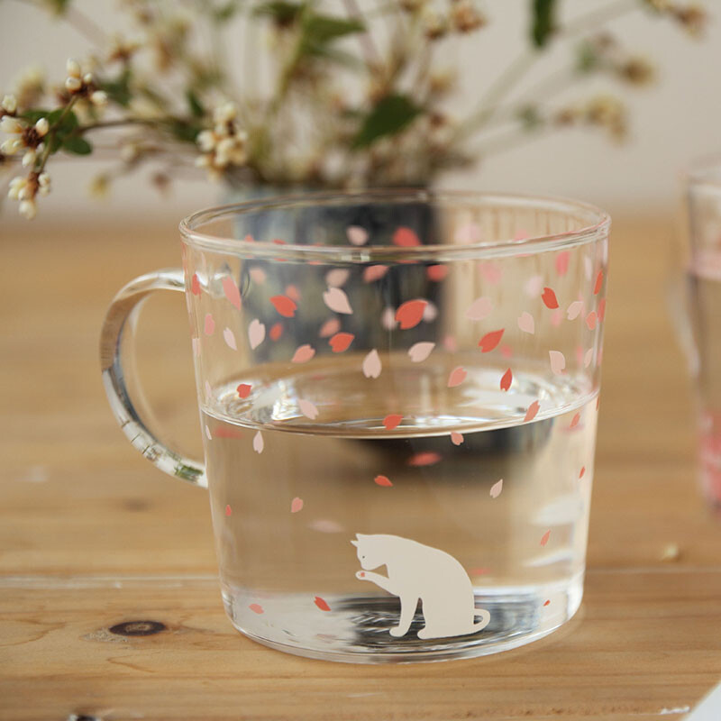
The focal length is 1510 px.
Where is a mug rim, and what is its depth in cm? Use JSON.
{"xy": [395, 252], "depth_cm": 29.2}
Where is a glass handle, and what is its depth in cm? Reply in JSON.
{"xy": [118, 374], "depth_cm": 34.0}
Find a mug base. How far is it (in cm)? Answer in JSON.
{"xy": [379, 616], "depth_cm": 30.5}
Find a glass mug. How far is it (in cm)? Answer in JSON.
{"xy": [389, 414], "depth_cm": 30.9}
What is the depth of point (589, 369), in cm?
32.0
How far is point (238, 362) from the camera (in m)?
0.313
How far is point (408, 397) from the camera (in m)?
0.320
